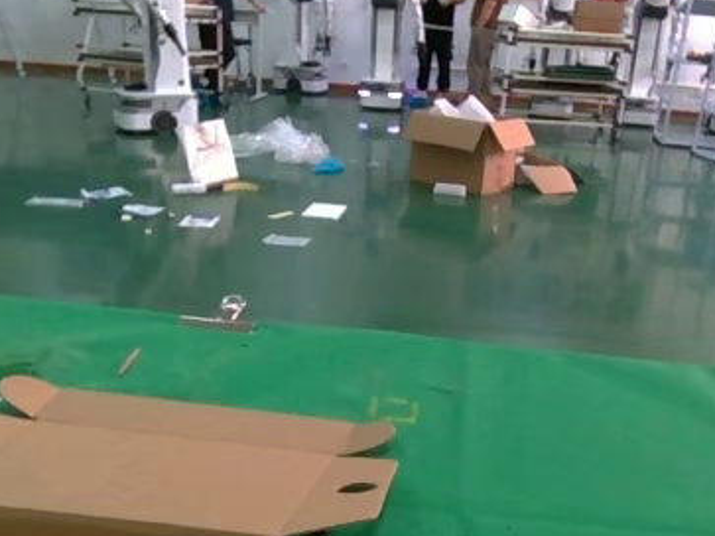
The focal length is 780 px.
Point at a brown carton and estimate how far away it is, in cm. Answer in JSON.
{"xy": [455, 150], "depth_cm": 418.3}
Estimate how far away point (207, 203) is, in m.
3.764
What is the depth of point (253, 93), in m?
6.026
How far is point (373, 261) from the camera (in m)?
3.239
